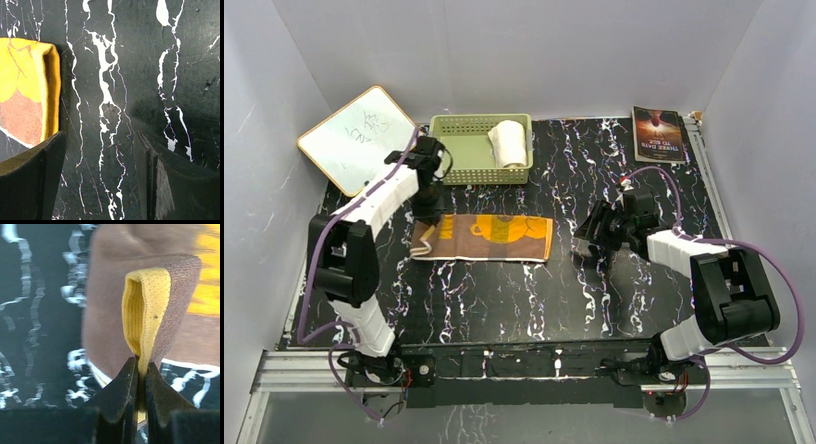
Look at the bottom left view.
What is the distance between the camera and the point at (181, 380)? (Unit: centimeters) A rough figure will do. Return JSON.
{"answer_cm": 25}
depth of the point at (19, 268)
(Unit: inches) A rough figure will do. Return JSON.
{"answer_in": 8}
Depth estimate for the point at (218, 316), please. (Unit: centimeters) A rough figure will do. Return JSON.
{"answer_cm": 20}
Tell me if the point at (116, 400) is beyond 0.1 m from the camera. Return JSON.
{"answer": false}
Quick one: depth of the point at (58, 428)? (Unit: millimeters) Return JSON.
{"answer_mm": 35}
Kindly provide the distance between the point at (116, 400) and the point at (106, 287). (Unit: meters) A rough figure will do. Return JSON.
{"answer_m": 0.13}
